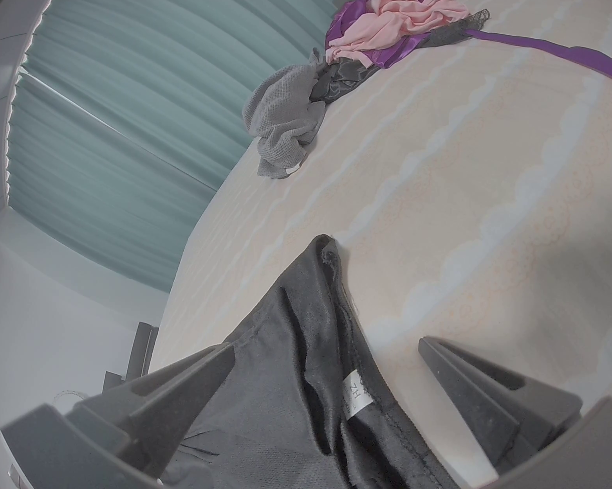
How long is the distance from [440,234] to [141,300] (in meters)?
2.807

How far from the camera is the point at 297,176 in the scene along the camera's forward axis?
279 millimetres

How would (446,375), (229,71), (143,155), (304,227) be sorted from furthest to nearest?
(143,155), (229,71), (304,227), (446,375)

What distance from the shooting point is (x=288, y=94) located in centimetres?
29.0

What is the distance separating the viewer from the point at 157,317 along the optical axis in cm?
199.7

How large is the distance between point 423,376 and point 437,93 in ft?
0.716

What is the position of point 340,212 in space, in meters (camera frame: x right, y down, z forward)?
(0.029, -0.027, 0.170)

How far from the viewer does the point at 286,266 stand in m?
0.197

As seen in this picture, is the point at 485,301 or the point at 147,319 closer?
the point at 485,301

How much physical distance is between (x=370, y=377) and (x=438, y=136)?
0.534 ft

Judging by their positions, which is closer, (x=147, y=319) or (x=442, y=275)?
(x=442, y=275)

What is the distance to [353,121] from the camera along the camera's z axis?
0.231 meters

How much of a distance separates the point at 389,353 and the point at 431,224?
73mm

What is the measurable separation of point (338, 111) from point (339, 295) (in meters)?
0.301

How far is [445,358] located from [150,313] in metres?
2.758

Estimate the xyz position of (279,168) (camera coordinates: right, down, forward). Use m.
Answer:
(-0.041, -0.118, 0.303)

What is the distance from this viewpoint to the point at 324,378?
9.7 cm

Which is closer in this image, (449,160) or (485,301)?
(485,301)

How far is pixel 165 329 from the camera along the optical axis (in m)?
0.663

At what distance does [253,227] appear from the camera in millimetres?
322

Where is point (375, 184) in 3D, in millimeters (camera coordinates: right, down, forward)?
(54, -48, 151)

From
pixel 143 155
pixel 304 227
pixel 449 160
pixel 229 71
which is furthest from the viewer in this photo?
pixel 143 155

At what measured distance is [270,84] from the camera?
1.003 feet
